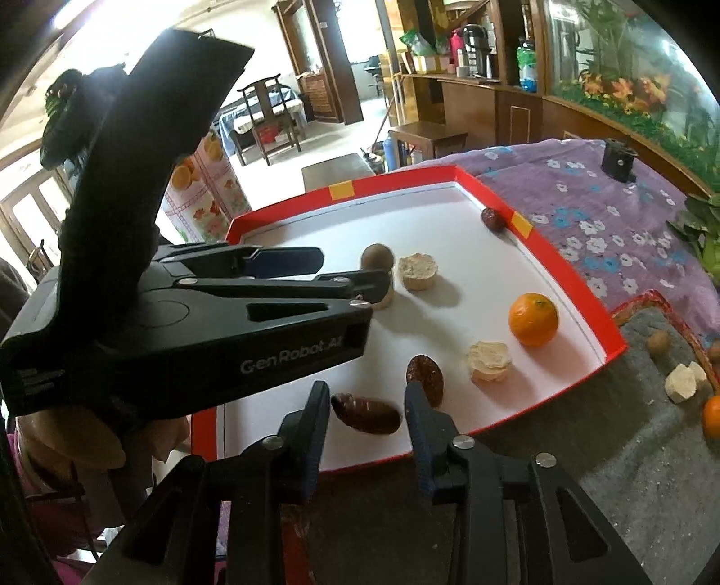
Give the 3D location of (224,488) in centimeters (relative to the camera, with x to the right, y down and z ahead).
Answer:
(-3.9, 4.8, 6.1)

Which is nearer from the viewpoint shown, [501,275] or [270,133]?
[501,275]

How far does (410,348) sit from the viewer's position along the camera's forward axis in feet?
0.56

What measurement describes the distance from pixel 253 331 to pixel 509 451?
0.467ft

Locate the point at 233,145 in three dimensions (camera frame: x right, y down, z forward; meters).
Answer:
(-1.643, -2.211, 2.724)

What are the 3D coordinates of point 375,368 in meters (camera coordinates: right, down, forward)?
(0.007, 0.029, 0.167)

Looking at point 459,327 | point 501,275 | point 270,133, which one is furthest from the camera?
point 270,133

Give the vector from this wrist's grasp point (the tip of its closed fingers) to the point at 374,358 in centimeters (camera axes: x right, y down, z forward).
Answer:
(0.6, -1.3, 4.2)

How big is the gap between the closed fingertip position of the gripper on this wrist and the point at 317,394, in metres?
0.03

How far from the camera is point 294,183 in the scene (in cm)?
208.9

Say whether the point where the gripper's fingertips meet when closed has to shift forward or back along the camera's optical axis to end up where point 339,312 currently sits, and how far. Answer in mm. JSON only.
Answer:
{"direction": "back", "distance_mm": 48}

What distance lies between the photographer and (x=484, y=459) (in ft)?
0.22

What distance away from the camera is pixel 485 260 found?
0.21 m

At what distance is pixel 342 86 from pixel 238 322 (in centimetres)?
391.0

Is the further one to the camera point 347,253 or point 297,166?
point 297,166

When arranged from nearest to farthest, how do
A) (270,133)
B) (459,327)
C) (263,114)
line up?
(459,327) < (263,114) < (270,133)

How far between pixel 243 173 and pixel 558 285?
131.36 inches

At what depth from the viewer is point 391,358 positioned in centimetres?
16.9

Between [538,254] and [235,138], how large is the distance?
3.56 metres

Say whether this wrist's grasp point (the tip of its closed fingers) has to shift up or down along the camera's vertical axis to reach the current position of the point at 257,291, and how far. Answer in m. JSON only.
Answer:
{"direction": "up", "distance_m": 0.046}

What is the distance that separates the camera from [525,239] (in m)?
0.20

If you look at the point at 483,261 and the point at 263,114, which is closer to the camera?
the point at 483,261

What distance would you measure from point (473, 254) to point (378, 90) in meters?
5.19

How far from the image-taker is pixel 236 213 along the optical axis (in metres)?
0.55

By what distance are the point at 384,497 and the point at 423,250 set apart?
7.34 inches

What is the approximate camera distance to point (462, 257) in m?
0.21

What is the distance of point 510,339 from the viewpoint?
162 millimetres
